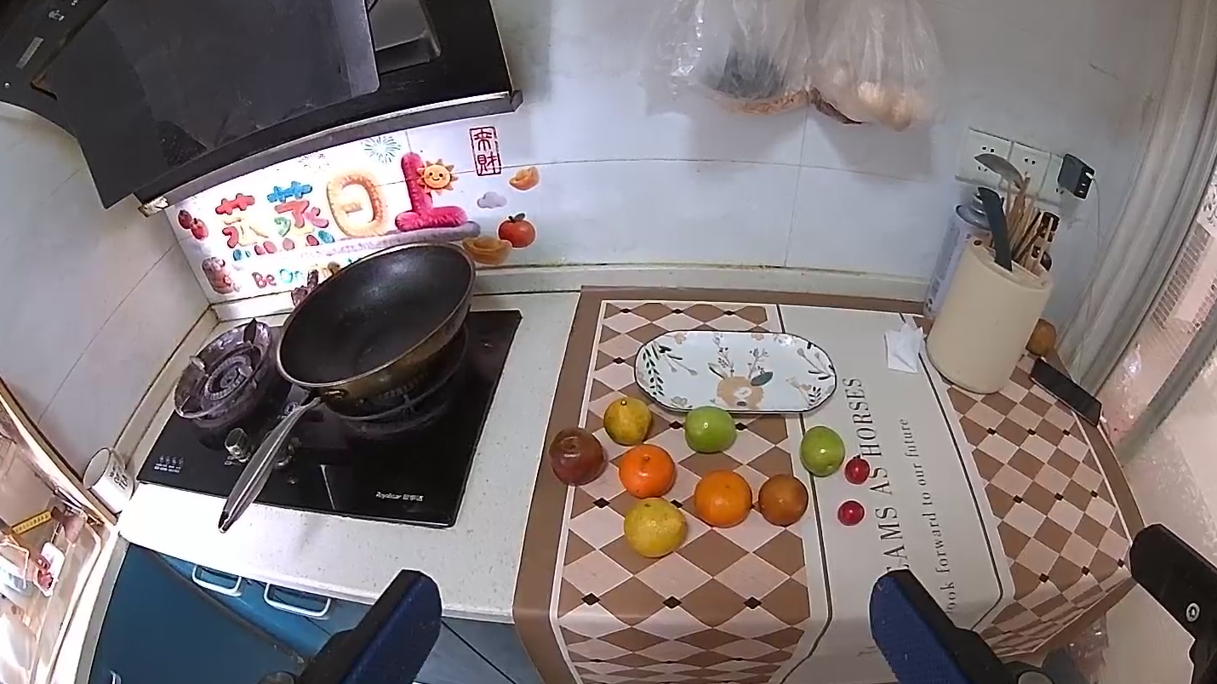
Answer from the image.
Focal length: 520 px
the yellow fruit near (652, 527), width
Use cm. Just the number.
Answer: 6.2
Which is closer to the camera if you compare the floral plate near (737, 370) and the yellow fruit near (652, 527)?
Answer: yellow fruit
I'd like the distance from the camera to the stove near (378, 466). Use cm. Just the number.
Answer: 62.5
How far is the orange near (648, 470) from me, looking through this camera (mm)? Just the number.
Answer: 575
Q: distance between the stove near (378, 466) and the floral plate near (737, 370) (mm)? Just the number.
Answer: 511
